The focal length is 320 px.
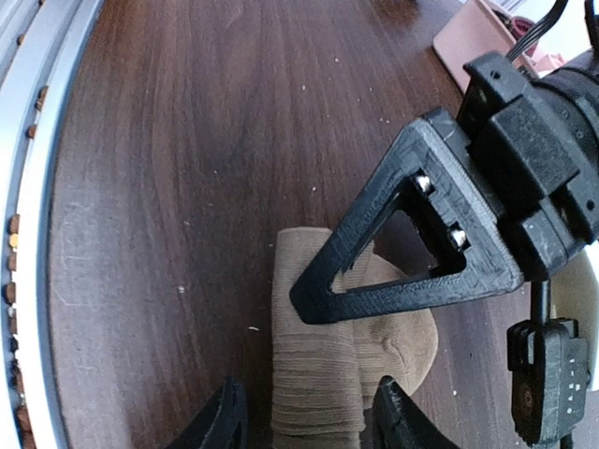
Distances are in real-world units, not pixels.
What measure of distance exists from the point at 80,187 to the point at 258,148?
8.8 cm

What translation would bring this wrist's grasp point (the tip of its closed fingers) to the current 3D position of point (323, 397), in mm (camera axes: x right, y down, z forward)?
(5, 9, 11)

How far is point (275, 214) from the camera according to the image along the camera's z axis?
14.8cm

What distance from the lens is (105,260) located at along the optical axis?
109mm

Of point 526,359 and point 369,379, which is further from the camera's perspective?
point 369,379

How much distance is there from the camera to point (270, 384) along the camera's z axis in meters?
0.121

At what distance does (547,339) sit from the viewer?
0.083 m

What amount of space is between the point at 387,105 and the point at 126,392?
0.757 feet

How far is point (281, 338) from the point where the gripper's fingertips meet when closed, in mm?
26

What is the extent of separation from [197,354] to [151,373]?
0.021 m

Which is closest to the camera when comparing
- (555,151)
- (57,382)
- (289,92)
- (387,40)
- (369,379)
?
(555,151)

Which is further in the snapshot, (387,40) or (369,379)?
(387,40)

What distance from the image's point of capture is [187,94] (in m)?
0.148

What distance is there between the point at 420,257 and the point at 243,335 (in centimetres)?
11.3

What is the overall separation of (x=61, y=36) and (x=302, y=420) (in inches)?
8.96

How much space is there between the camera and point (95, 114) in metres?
0.123

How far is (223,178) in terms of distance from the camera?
14.3cm

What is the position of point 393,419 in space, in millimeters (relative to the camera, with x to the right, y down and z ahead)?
(23, 51, 69)

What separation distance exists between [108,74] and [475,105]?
0.551 ft

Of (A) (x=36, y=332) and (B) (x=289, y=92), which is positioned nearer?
(A) (x=36, y=332)

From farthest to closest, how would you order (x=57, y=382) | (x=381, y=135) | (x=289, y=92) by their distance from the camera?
(x=381, y=135), (x=289, y=92), (x=57, y=382)

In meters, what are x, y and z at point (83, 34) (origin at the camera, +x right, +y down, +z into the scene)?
(-0.128, -0.109, 0.130)

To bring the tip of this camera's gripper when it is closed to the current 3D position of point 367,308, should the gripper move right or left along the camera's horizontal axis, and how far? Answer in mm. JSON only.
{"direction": "right", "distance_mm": 20}

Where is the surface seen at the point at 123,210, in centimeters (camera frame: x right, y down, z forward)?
(-7.6, -0.5, 11.8)

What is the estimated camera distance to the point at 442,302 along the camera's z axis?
0.300 ft

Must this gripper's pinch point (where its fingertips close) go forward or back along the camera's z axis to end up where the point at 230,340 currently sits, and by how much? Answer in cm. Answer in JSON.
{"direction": "forward", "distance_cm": 2.8}

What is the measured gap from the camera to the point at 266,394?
11.9 centimetres
